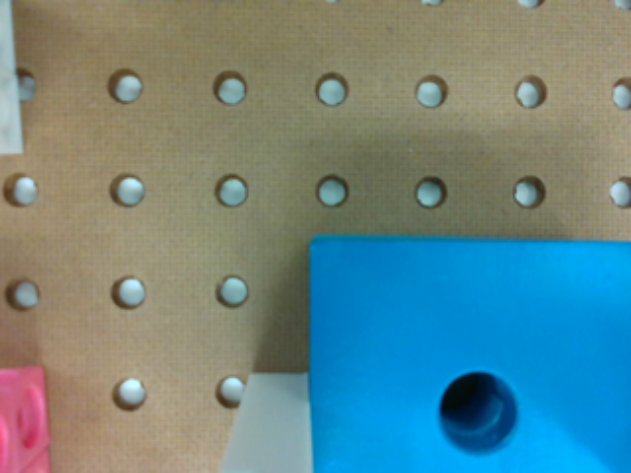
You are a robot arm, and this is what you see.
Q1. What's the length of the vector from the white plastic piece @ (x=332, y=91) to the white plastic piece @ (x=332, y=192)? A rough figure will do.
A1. Approximately 1 inch

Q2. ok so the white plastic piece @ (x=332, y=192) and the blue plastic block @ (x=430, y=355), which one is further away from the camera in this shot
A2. The white plastic piece

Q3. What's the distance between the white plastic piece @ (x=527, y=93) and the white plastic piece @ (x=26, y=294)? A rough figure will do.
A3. Approximately 5 inches

